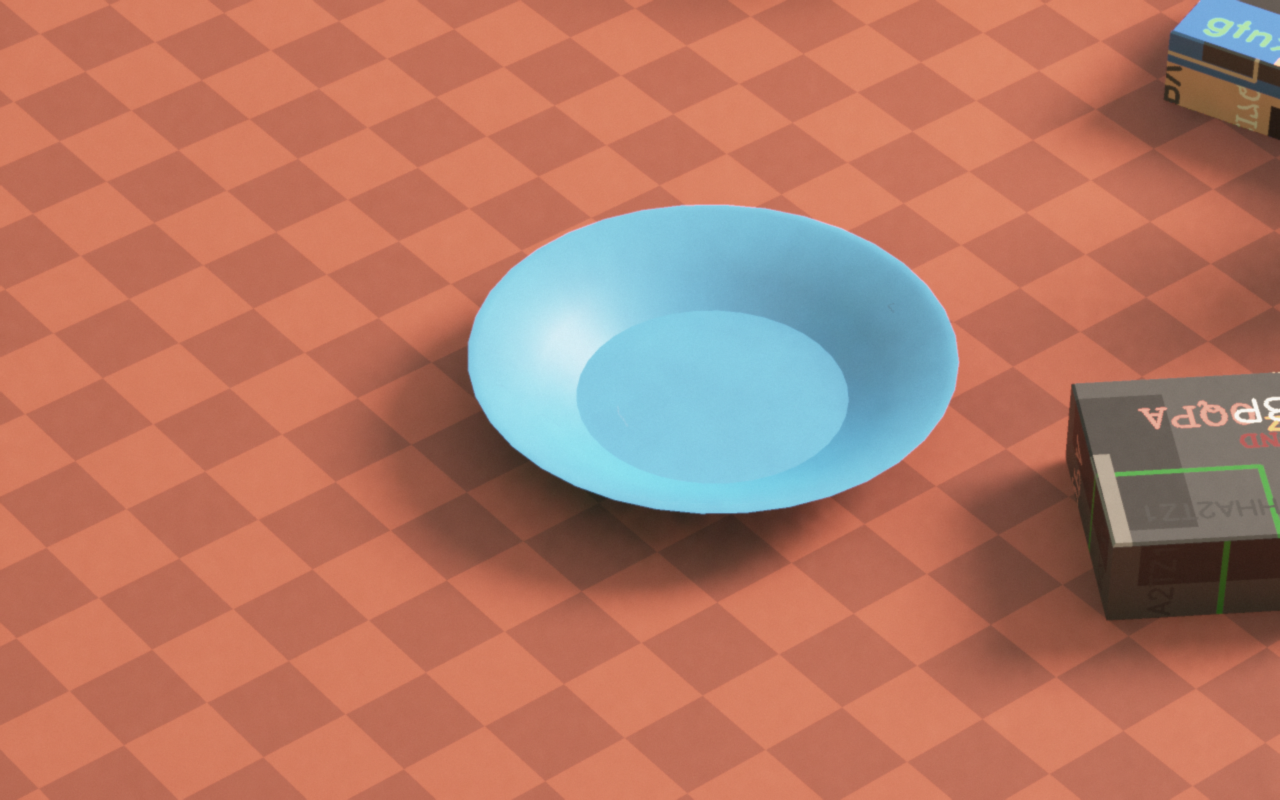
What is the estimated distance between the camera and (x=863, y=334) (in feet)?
4.54

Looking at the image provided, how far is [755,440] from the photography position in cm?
135.3

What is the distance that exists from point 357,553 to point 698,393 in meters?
0.12

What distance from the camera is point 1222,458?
1308 mm

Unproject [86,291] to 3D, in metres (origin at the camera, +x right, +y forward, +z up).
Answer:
(-0.173, 1.414, 0.034)

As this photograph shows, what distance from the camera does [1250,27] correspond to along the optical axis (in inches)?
58.15

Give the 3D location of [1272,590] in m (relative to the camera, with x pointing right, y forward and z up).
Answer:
(0.181, 1.295, -0.054)

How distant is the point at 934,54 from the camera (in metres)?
1.51

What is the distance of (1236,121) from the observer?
148.2 centimetres

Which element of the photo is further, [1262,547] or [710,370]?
[710,370]

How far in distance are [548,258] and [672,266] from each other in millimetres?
40

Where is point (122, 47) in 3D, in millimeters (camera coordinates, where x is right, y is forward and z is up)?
(-173, 1516, 118)

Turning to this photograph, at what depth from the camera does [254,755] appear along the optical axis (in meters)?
1.25

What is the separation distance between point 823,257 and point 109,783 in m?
0.30

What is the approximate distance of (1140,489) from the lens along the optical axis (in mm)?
1297

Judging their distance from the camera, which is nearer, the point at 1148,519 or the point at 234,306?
the point at 1148,519

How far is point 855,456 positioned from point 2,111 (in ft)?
1.09

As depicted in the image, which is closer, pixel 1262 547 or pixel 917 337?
pixel 1262 547

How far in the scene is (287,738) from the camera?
1.26m

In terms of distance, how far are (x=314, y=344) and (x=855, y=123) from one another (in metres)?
0.21

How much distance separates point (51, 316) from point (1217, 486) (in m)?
0.37
